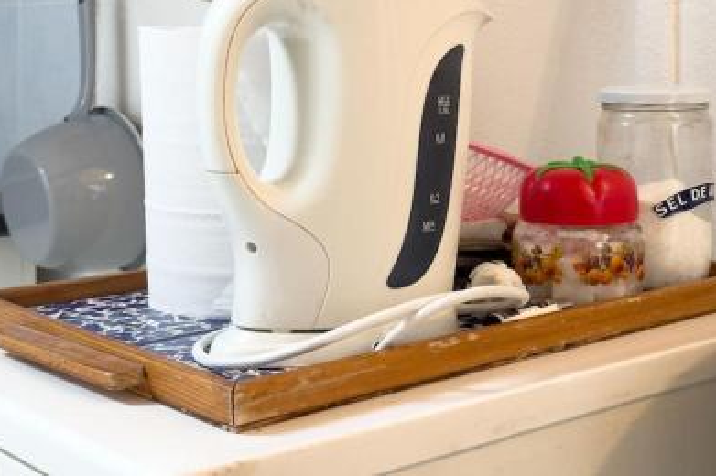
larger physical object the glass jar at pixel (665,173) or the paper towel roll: the paper towel roll
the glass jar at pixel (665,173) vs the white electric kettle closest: the white electric kettle
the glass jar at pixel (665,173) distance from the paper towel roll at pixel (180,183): 364 millimetres
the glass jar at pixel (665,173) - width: 84 millimetres
